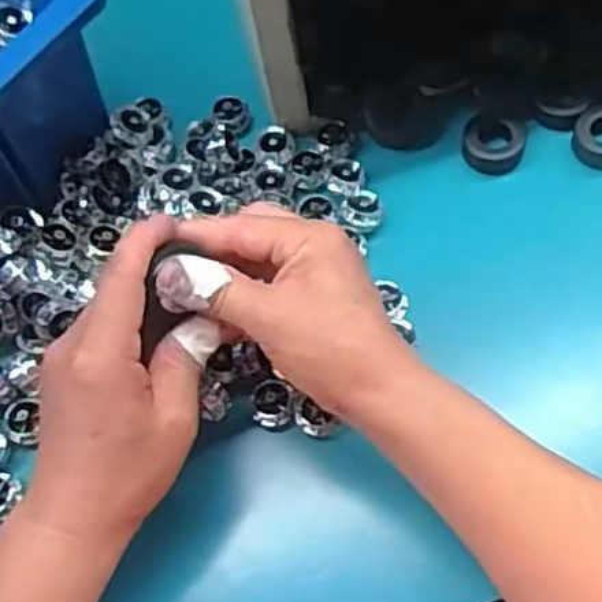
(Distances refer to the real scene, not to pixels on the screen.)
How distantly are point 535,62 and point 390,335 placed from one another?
0.250 m

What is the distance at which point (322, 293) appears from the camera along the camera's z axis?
34.8cm

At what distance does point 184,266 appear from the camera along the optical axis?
0.361 metres

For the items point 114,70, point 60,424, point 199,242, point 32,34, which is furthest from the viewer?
point 114,70

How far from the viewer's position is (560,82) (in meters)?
0.511

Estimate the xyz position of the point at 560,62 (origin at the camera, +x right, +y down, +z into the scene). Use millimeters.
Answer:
(161, -146, 509)

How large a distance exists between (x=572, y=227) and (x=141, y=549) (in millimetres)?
322

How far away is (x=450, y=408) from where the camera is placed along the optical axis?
34.9 centimetres

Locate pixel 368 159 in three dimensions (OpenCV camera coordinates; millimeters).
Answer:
(42, -85, 505)

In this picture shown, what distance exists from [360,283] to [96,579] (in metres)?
0.177

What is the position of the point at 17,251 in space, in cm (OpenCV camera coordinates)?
(-15.5, -2.6, 46.2)

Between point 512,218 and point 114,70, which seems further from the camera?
point 114,70

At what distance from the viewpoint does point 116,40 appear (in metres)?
0.623

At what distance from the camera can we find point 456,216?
1.628ft

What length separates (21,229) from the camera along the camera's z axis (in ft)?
1.550

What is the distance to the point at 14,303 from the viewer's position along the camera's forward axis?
0.459m

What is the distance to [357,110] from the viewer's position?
0.513 m

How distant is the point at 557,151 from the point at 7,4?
1.076 ft

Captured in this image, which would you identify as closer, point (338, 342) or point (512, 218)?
point (338, 342)

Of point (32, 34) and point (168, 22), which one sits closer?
point (32, 34)

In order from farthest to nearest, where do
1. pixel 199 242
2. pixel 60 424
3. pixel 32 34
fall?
pixel 32 34
pixel 199 242
pixel 60 424

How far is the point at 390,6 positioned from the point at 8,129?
0.767ft

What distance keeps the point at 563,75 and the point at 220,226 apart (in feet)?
0.847
